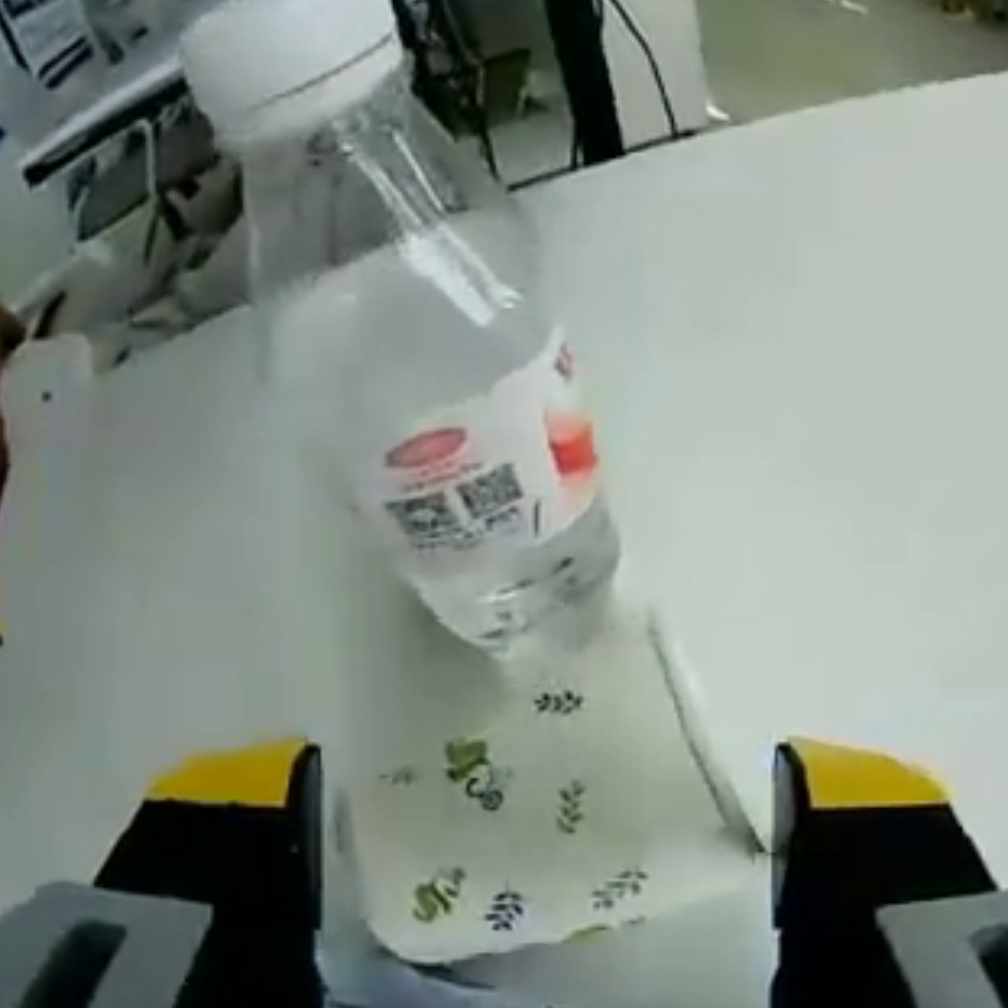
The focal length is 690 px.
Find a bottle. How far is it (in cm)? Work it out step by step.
Pixel: (419, 364)
Edge pixels: (271, 354), (537, 272)
Apparent span = √((537 − 271)² + (354 − 272)²) = 278 px
Physical span ≈ 4.6 cm
Depth = focal length × physical span ÷ apparent span = 690 × 4.6 ÷ 278 = 11.4 cm
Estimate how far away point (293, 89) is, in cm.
7.7
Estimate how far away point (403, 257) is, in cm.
9.9
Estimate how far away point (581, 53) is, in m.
0.438
